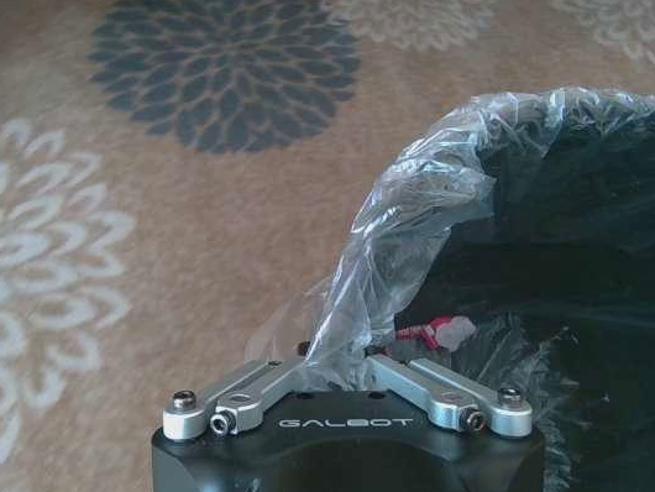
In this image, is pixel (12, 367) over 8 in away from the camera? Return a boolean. true
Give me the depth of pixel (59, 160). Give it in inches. 21.9
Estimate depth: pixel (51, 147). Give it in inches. 22.1
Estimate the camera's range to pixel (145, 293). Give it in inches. 19.7
